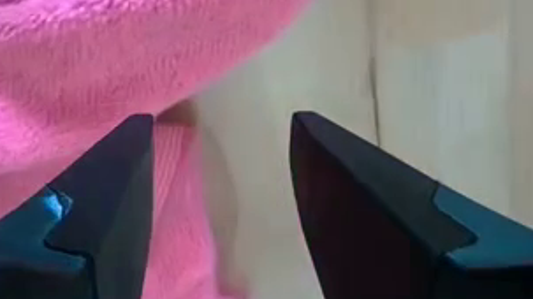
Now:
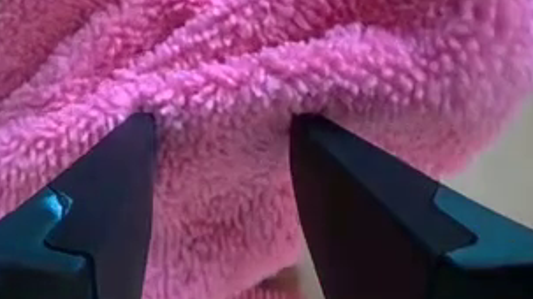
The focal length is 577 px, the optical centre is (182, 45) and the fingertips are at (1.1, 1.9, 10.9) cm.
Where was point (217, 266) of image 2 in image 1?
[132, 103]
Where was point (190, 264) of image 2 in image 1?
[113, 103]
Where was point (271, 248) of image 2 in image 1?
[169, 92]
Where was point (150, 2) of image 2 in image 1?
out of view
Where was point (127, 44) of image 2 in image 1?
out of view
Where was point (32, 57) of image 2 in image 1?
out of view
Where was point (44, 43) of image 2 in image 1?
out of view
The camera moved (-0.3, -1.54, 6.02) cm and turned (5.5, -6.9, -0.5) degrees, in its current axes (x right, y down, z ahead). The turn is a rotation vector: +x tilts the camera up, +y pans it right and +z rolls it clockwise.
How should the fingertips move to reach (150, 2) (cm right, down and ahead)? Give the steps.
Same point in image 1: out of view, so can't triangulate
Estimated depth ≈ 11.6 cm
Right of the camera = (x − centre x) × depth ÷ focal length = (150 − 182) × 11.6 ÷ 577 = -0.6 cm
Down from the camera = (y − centre y) × depth ÷ focal length = (2 − 45) × 11.6 ÷ 577 = -0.9 cm
From the fingertips = (right, down, depth) − fingertips = (-0.6, -0.9, 11.6) − (1.1, 1.9, 10.9) = (-1.7, -2.8, 0.7) cm
Between the fingers? no
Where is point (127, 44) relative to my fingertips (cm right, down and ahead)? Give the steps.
Same point in image 1: out of view, so can't triangulate
Estimated depth ≈ 11.7 cm
Right of the camera = (x − centre x) × depth ÷ focal length = (127 − 182) × 11.7 ÷ 577 = -1.1 cm
Down from the camera = (y − centre y) × depth ÷ focal length = (44 − 45) × 11.7 ÷ 577 = 0.0 cm
From the fingertips = (right, down, depth) − fingertips = (-1.1, 0.0, 11.7) − (1.1, 1.9, 10.9) = (-2.2, -1.9, 0.8) cm
Between the fingers? maybe
